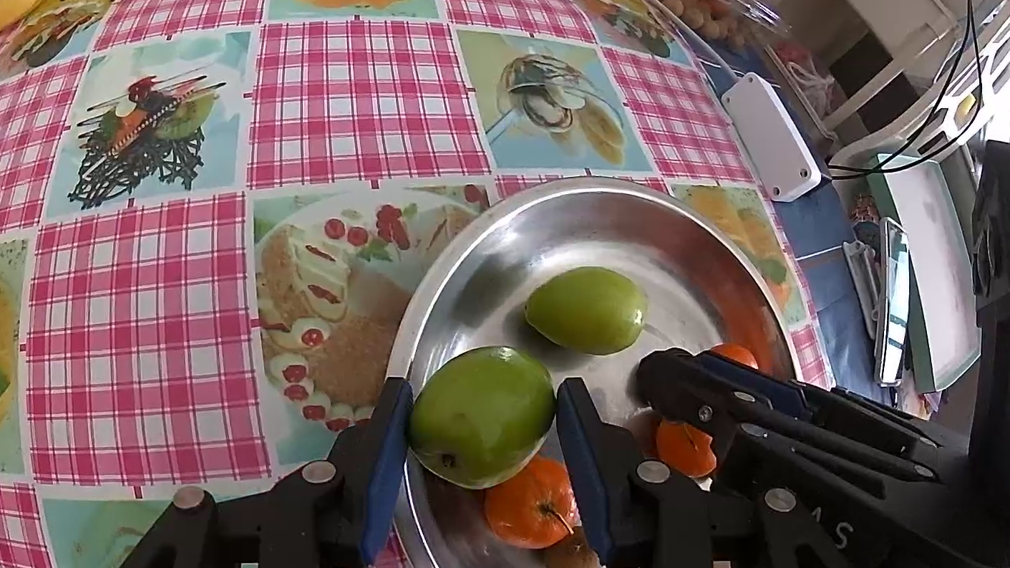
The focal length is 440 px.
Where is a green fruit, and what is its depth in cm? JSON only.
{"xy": [481, 415], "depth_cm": 10.1}
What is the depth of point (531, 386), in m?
0.110
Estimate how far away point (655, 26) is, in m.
0.364
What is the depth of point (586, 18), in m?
0.318
